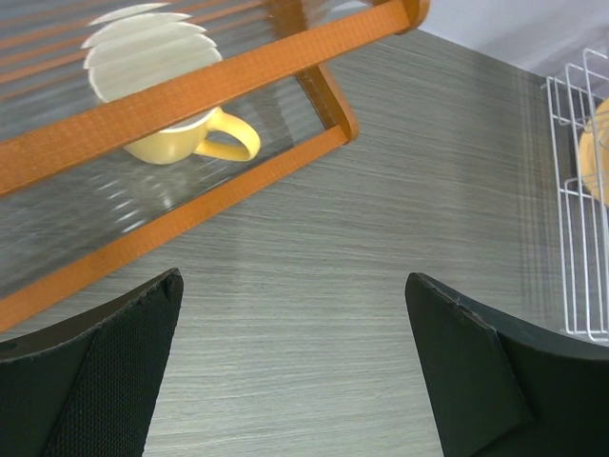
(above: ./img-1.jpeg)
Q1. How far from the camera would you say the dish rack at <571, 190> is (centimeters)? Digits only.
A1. 55.7

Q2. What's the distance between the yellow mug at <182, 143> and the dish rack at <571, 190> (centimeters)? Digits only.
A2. 57.0

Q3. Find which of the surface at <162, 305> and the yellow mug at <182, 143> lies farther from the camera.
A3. yellow mug at <182, 143>

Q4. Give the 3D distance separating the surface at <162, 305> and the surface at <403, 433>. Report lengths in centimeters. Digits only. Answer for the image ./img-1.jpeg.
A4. 35.9

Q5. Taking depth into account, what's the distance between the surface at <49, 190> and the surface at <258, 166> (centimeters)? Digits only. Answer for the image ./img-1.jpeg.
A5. 17.0

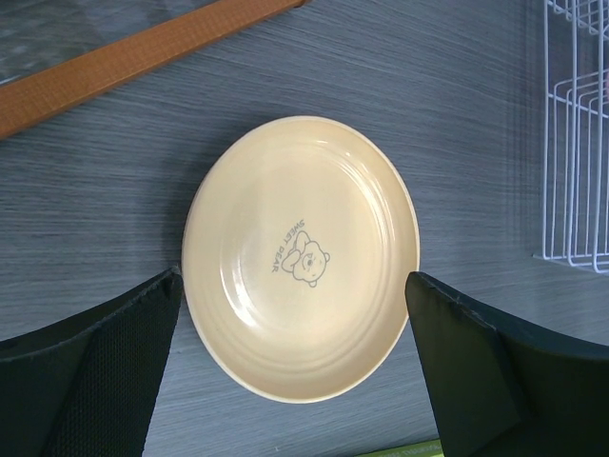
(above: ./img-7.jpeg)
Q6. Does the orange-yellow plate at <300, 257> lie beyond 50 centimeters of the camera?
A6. No.

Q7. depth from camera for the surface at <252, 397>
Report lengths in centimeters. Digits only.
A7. 27.4

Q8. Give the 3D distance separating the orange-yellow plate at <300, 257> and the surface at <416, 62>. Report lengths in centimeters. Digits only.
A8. 22.7

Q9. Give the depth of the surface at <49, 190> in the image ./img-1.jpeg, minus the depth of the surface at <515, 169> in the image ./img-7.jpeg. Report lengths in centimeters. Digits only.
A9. -14.7

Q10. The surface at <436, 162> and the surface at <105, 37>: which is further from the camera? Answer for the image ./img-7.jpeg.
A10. surface at <436, 162>

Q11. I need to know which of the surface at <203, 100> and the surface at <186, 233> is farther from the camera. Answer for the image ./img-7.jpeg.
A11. surface at <203, 100>

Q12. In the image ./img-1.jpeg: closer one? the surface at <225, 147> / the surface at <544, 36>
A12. surface at <225, 147>

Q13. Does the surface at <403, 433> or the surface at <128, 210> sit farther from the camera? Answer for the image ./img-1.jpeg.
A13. surface at <403, 433>

